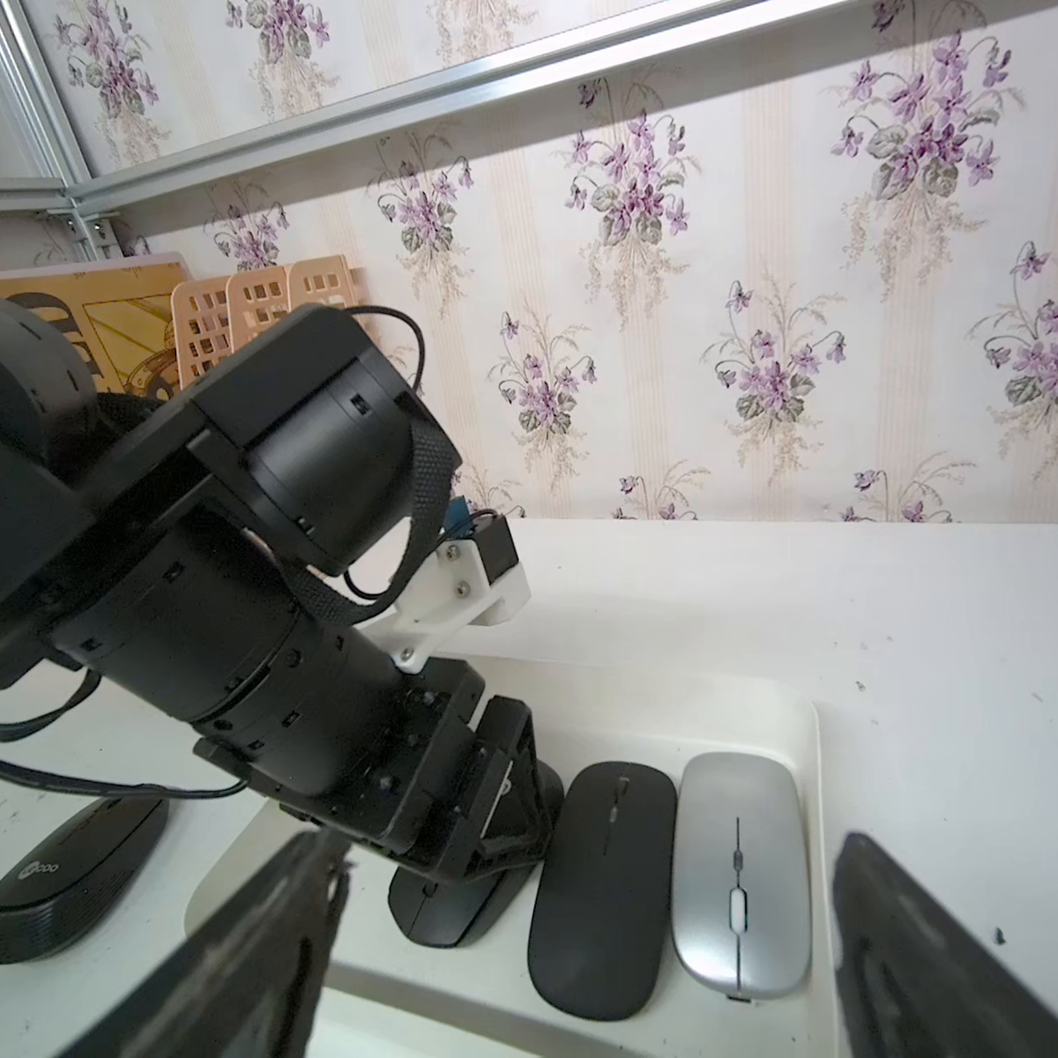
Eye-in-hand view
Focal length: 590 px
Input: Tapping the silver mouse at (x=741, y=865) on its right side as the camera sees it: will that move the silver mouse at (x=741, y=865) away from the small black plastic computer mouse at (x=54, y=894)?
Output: No
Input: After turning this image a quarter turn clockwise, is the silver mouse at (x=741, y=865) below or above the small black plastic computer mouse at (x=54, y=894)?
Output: Below
